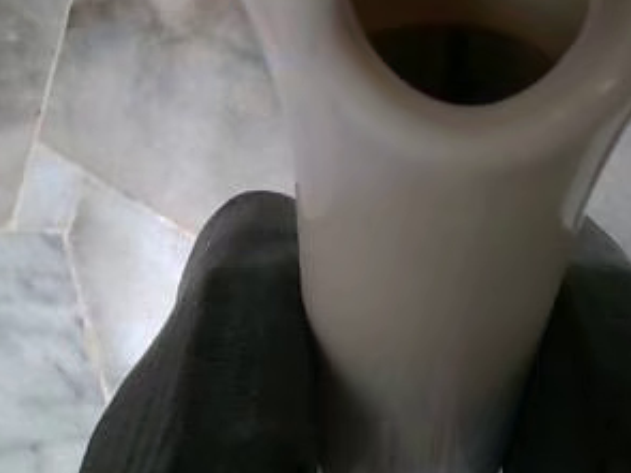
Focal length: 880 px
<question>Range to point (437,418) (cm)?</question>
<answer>Roughly 7.5 cm from the viewpoint.</answer>
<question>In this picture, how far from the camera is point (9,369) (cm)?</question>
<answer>Close to 71.9 cm.</answer>
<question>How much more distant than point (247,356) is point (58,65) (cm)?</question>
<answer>Roughly 61.3 cm.</answer>
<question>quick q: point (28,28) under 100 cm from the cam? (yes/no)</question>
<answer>Yes.</answer>
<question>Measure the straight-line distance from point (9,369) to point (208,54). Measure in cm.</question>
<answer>Estimated: 30.0 cm.</answer>
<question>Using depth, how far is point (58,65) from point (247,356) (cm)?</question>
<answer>About 65.8 cm apart.</answer>
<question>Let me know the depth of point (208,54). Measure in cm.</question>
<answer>Approximately 65.9 cm.</answer>
